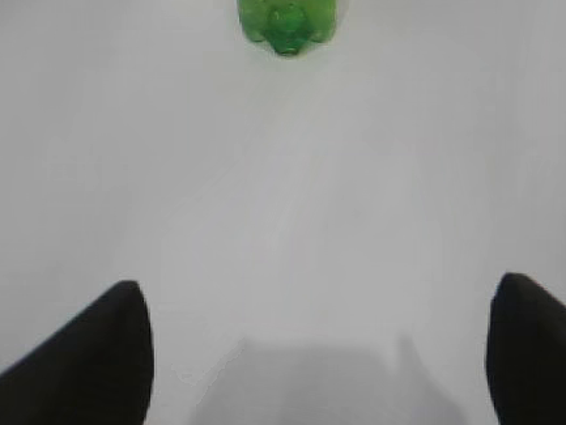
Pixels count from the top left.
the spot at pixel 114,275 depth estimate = 0.31 m
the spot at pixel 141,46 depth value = 0.39 m
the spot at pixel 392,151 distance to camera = 0.34 m
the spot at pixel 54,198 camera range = 0.33 m
